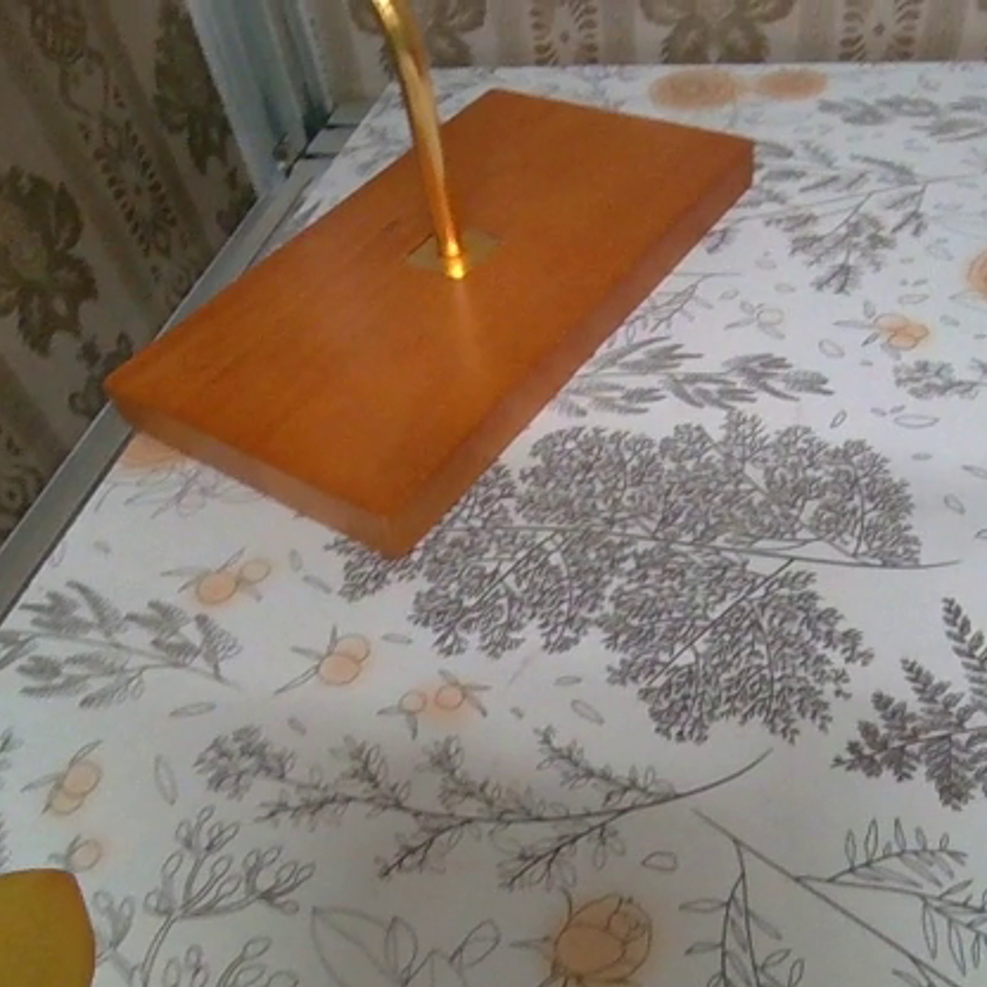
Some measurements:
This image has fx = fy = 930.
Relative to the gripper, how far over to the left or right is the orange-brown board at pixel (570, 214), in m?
0.011 meters to the right.
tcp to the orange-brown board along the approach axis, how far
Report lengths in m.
Approximately 0.271 meters.
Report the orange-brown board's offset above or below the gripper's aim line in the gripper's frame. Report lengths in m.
0.043 meters up.
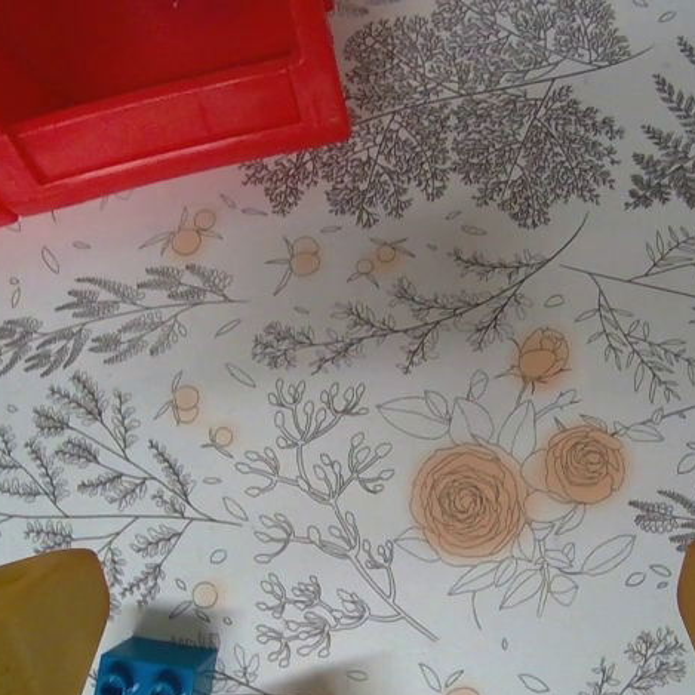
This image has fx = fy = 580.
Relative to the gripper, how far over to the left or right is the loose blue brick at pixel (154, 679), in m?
0.073 meters to the left.
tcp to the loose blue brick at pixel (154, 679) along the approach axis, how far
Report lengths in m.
Approximately 0.050 meters.
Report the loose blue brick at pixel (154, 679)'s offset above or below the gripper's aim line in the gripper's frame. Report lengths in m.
0.095 meters down.
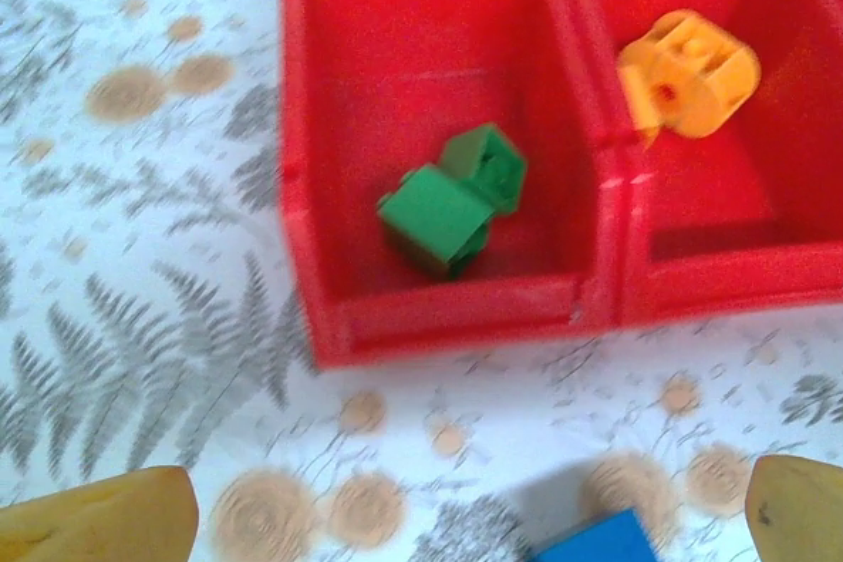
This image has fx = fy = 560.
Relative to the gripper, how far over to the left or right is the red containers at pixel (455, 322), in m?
0.004 meters to the left.
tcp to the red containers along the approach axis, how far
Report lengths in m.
Approximately 0.120 meters.
